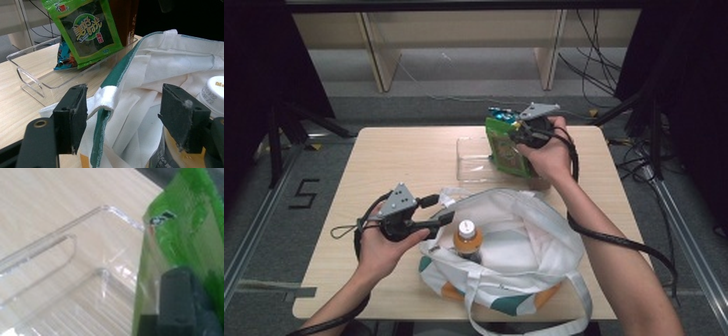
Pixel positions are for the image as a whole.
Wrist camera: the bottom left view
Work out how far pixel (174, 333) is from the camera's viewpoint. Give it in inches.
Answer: about 2.9 inches
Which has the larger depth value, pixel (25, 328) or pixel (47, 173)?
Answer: pixel (47, 173)
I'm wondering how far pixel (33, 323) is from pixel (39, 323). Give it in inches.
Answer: about 0.2 inches
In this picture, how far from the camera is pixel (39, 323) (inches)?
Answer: about 11.8 inches
